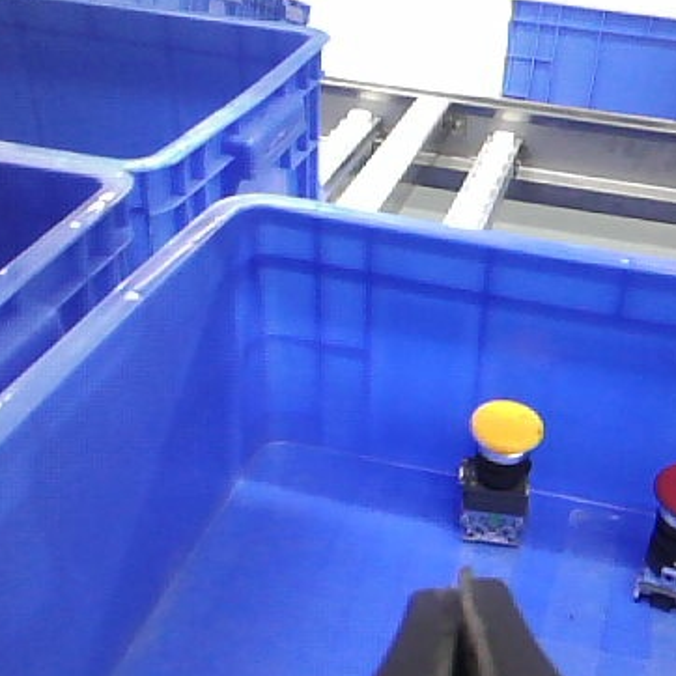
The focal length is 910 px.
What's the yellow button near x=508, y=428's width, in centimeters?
3.6 cm.
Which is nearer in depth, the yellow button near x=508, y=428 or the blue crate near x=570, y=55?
The yellow button.
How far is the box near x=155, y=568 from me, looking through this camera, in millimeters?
433 mm.
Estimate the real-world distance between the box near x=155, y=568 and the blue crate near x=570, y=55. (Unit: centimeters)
91.6 cm.
